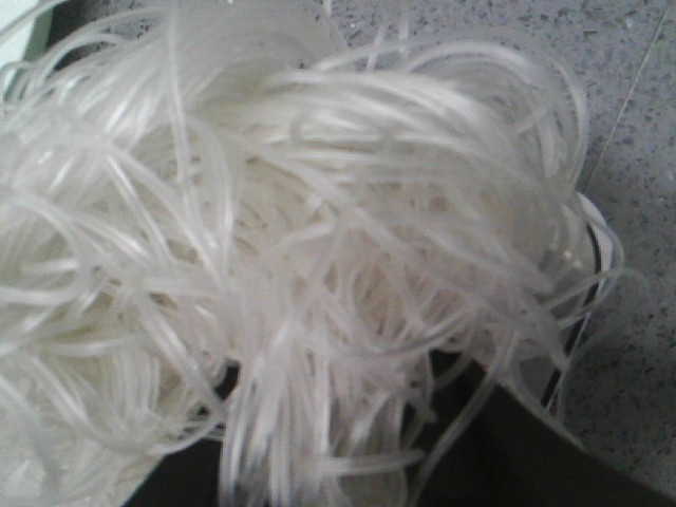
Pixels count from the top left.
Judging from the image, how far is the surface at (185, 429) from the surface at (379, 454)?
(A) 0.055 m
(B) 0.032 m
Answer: B
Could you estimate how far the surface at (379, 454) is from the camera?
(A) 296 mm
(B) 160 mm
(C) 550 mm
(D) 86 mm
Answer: D
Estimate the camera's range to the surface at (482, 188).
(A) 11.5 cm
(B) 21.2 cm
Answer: A
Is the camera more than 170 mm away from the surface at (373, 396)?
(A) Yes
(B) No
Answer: B
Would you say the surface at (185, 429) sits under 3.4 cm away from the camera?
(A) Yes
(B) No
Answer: B
